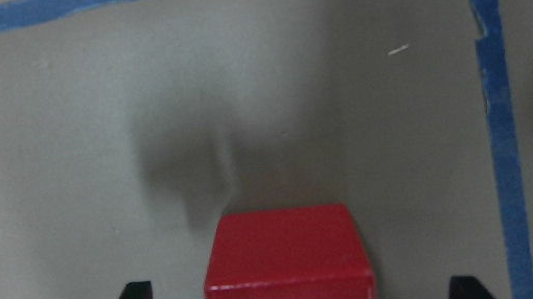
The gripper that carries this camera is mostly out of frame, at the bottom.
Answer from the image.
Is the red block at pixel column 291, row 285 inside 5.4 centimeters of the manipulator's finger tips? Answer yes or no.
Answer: yes
